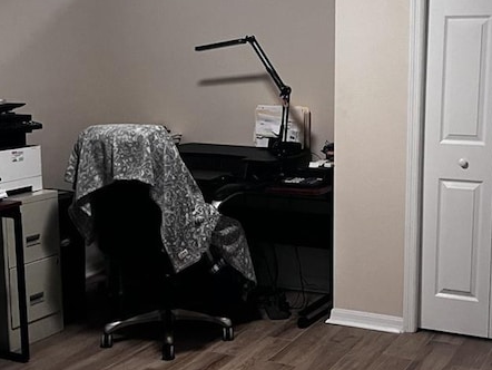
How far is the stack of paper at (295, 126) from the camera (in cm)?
463.7
